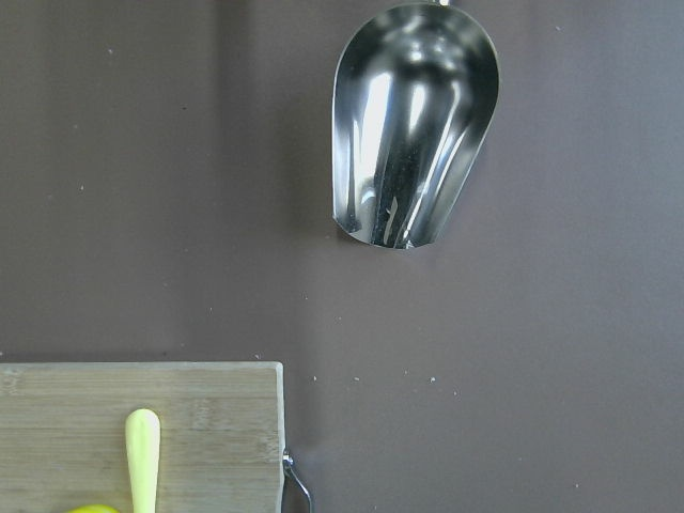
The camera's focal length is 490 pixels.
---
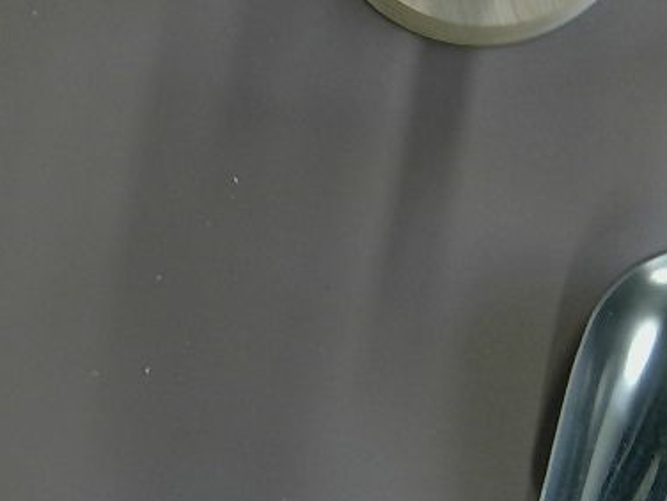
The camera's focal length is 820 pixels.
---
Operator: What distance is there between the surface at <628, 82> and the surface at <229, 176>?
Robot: 7.4 inches
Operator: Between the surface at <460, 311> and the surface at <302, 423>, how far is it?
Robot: 3.5 inches
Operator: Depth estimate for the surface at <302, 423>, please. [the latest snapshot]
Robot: 14.5 inches
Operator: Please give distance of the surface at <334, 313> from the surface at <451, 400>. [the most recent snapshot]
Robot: 2.6 inches
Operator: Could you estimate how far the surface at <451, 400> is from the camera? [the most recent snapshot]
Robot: 14.5 inches
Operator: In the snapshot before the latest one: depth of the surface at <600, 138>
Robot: 12.8 inches
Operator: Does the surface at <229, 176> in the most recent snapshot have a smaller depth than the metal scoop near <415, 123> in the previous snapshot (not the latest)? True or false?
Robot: false
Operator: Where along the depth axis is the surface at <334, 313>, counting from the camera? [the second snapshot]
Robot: 14.7 inches
